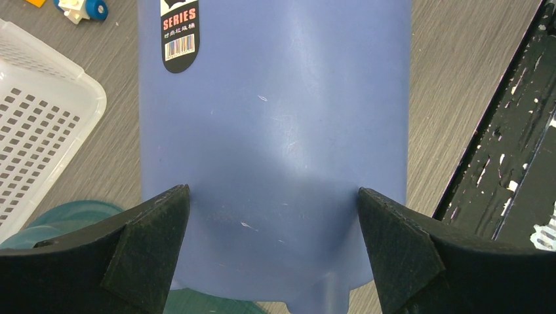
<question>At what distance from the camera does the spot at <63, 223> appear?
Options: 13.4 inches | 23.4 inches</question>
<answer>13.4 inches</answer>
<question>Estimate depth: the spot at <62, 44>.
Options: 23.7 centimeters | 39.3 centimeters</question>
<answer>39.3 centimeters</answer>
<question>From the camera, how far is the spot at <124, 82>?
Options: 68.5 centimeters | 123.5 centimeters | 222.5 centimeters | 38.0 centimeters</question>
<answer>38.0 centimeters</answer>
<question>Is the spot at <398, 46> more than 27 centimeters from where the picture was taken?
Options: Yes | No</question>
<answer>No</answer>
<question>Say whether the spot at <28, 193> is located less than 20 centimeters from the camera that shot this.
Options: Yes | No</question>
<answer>No</answer>
